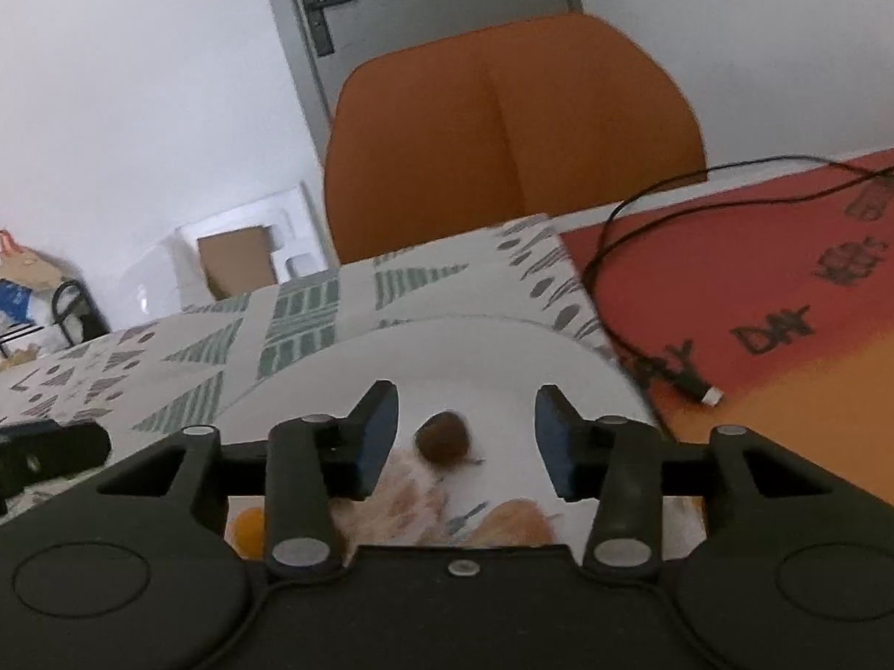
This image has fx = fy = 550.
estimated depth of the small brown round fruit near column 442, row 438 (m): 0.23
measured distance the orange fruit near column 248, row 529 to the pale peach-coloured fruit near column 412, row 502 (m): 0.07
